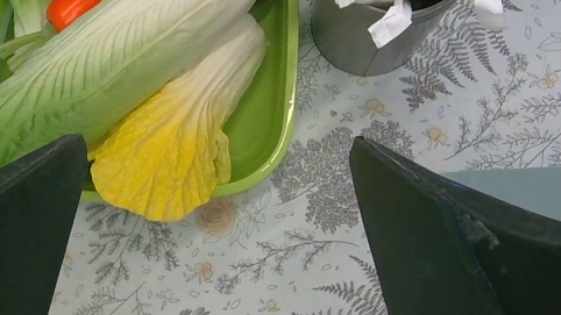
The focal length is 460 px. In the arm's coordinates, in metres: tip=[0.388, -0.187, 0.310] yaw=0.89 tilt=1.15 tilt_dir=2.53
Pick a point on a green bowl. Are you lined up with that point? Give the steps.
Green bowl: at (258, 129)
Spot straight below the gripper: (266, 192)
Gap right in the image ≈ -0.006 m
Gap up in the image ≈ 0.058 m
Image right, in the arm's axes = (cos(yaw), sin(yaw)) = (cos(0.89), sin(0.89)) = (0.629, 0.777)
Image up, in the arm's axes = (-sin(yaw), cos(yaw)) = (-0.777, 0.629)
Move = gap right × image right + gap up × image up = -0.006 × (0.629, 0.777) + 0.058 × (-0.777, 0.629) = (-0.049, 0.032) m
New position = tip + move = (0.388, -0.187) + (-0.049, 0.032) = (0.339, -0.155) m
Distance to move = √((-0.049)² + 0.032²) = 0.059 m
Lined up (within 0.02 m)? 0.059 ≥ 0.02, so no
